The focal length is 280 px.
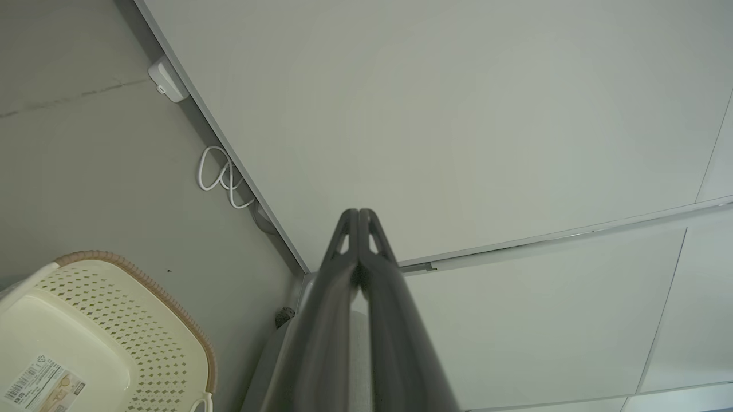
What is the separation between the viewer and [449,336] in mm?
1105

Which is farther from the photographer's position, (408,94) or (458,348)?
(458,348)

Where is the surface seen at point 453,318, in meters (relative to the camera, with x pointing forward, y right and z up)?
(1.042, 0.325, -0.456)

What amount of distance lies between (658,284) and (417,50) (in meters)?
1.068

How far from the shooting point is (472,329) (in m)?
1.067

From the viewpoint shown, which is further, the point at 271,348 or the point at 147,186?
the point at 271,348

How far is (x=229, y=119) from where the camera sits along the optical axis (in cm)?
68.6

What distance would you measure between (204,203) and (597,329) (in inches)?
54.58

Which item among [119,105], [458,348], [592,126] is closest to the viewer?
[119,105]

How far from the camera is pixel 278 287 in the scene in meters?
0.903

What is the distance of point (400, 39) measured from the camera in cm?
57.0

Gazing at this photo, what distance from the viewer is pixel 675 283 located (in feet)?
2.803

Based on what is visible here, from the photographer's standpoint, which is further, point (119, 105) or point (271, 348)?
point (271, 348)

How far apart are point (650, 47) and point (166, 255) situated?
1.074 metres

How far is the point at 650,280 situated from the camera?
0.860 m

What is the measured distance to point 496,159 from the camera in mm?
700

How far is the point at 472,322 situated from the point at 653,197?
682mm

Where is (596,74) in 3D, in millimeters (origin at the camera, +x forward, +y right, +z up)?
(575, 487, 261)

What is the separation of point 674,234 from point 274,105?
1.156 meters

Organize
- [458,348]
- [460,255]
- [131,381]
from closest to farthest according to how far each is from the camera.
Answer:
[131,381], [460,255], [458,348]

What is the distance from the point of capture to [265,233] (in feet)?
2.989

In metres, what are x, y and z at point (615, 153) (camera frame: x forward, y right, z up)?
(0.666, 0.609, 0.106)

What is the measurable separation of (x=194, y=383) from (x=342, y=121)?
1.881 feet
